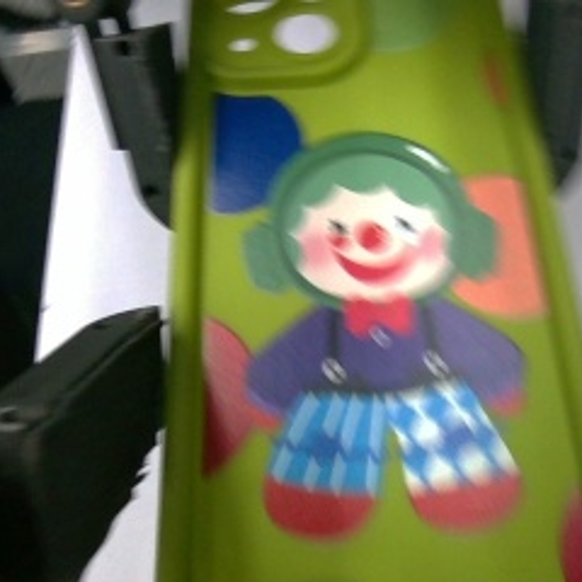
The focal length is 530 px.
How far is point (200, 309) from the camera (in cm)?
8.4
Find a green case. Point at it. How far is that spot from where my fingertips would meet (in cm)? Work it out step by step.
Where the fingertips would meet: pixel (385, 331), depth ≈ 11.2 cm
Green case: pixel (389, 449), depth ≈ 7.6 cm
Forward = object depth − fingertip depth = 7.6 − 11.2 = -3.6 cm
Right of the fingertips ≈ -0.2 cm
Down from the fingertips ≈ 1.4 cm
Straight-line distance = √(forward² + right² + down²) = √((-3.6)² + (-0.2)² + 1.4²) = 3.9 cm
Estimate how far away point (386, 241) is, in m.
0.088
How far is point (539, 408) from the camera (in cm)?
7.8
